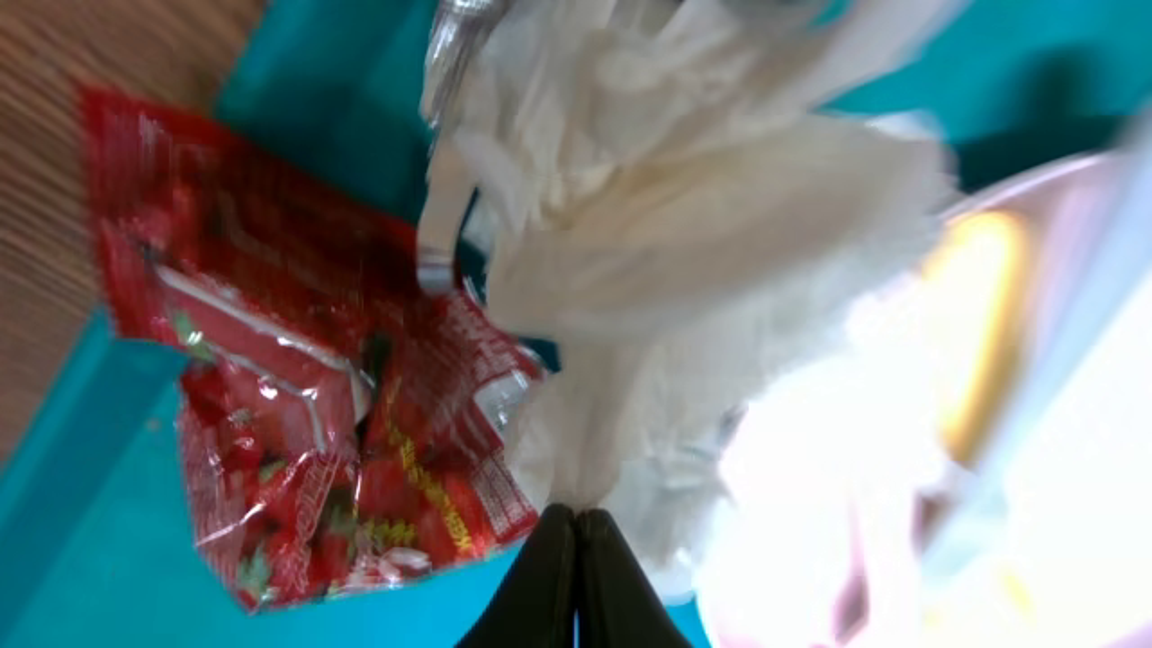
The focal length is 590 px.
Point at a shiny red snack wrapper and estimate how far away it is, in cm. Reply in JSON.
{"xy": [353, 380], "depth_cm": 10.3}
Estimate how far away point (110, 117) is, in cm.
9.0
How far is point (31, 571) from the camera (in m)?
0.15
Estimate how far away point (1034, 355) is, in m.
0.14
